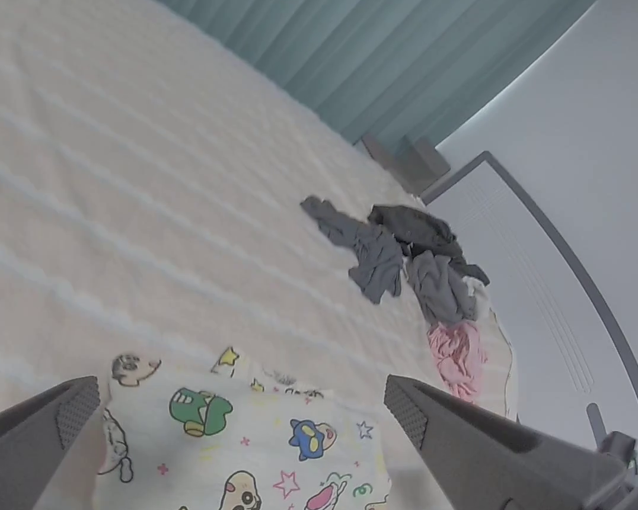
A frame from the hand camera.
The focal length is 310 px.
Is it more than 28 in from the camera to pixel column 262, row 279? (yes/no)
No
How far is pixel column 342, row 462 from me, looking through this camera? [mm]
276 mm
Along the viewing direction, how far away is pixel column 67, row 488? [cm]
12.8 cm
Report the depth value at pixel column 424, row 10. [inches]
46.8 in
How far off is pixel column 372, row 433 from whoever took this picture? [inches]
13.2 in
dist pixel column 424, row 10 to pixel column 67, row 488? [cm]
179.5 cm
